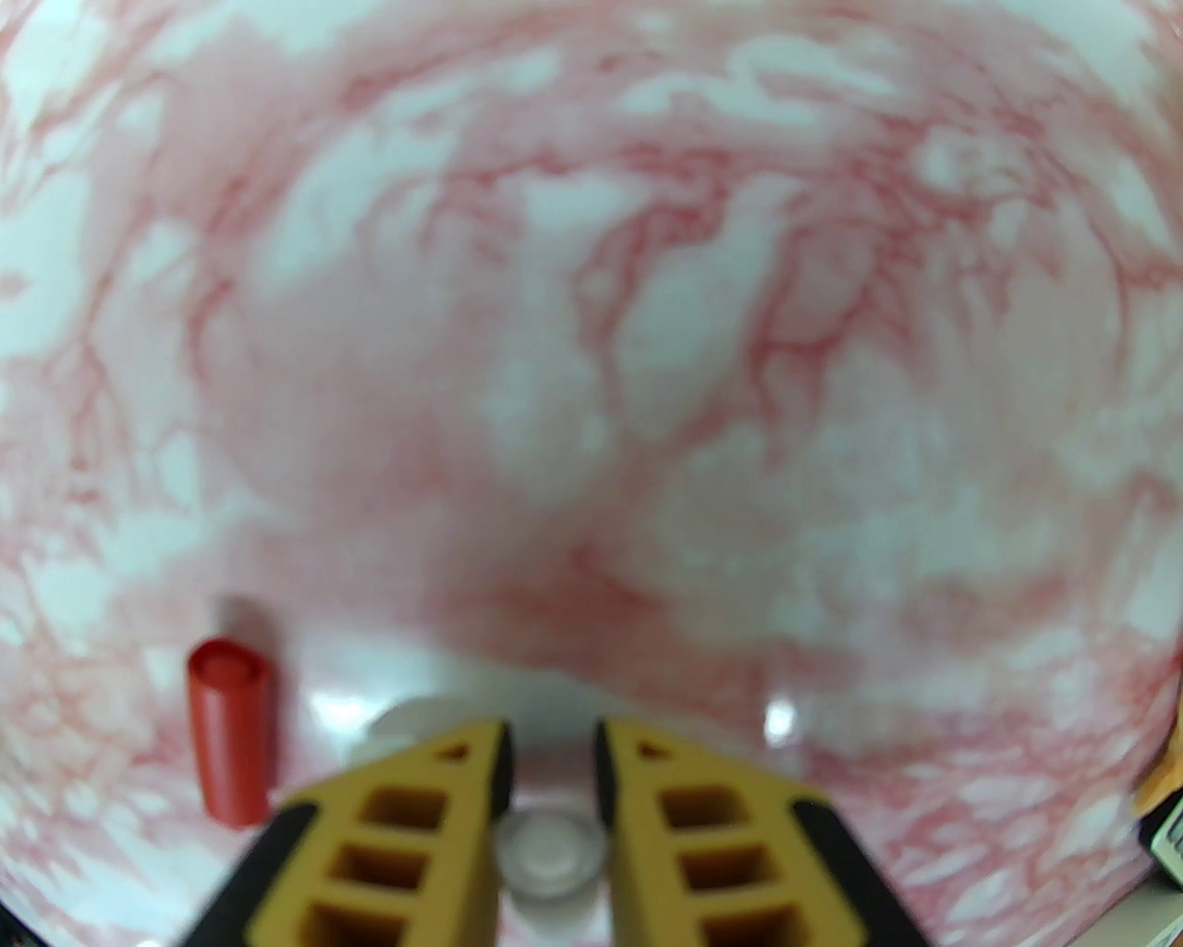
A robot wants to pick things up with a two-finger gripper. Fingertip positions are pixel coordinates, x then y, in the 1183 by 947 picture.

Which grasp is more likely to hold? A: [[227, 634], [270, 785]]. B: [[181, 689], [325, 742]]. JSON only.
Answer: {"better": "B", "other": "finger_hits_object"}

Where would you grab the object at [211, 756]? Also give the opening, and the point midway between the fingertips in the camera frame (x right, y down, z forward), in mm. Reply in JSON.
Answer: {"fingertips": [[175, 697], [327, 768]], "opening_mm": 37, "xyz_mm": [-61, 56, 99]}

